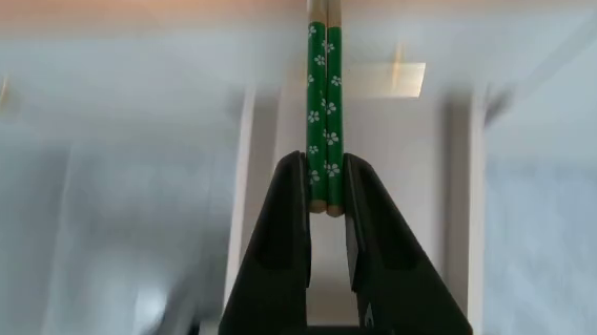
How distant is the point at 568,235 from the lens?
85.0 cm

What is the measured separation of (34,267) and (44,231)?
0.121m

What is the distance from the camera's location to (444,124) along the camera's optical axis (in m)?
0.584

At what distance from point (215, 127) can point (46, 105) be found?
12.95 inches

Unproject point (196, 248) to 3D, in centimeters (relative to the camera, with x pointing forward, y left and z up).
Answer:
(107.4, 32.0, -25.3)

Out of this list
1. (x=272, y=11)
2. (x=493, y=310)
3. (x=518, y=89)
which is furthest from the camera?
(x=493, y=310)

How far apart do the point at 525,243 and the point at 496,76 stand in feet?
2.159

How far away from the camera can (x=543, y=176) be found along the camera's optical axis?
877 mm

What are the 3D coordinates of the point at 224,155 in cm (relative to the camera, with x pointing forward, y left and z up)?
(105.0, 22.5, 3.5)

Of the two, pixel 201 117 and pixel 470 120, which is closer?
pixel 470 120

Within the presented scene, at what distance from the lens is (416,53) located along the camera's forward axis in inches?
13.90

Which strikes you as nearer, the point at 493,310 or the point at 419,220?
the point at 419,220

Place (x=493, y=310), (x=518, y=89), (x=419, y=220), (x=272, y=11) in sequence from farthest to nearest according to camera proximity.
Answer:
(x=493, y=310)
(x=419, y=220)
(x=518, y=89)
(x=272, y=11)

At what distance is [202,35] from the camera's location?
1.125 feet

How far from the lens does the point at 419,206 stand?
1.997ft

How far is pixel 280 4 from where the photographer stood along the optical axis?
28.3 cm

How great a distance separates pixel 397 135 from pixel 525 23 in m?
0.332

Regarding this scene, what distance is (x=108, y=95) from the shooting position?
57.8 cm

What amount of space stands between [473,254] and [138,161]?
3.320ft

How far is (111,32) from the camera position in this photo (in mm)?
348

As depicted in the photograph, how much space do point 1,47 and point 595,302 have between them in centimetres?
124.2

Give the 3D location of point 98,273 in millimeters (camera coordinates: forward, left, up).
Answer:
(1158, 679, -361)

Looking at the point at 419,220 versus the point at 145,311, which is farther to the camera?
the point at 145,311
